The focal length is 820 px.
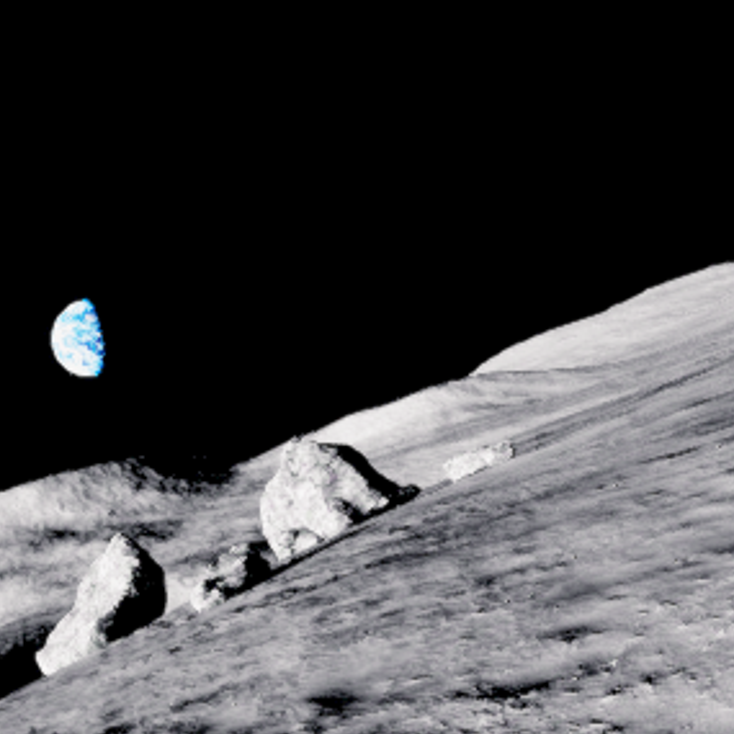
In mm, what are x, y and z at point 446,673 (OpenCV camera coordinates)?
(690, 2674, 6743)

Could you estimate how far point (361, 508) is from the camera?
1638 inches

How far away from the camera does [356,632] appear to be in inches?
388

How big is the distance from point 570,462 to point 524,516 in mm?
6365

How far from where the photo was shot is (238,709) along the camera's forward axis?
8.57m

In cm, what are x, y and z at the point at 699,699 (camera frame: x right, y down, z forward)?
(198, 198, 447)

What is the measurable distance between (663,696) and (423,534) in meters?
12.8

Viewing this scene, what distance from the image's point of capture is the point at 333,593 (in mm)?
14020

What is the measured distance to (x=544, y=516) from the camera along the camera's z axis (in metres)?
12.7

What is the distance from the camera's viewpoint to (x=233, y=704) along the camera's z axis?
8.71 metres

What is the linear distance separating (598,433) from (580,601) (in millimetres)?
17916

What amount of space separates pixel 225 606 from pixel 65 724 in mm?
9202

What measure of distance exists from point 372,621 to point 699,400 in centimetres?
1431

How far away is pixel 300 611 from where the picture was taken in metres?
13.6

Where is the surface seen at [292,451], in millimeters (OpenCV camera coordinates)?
(-3807, 4831, 43881)

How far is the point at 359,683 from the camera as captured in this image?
7504mm

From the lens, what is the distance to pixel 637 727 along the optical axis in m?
4.43
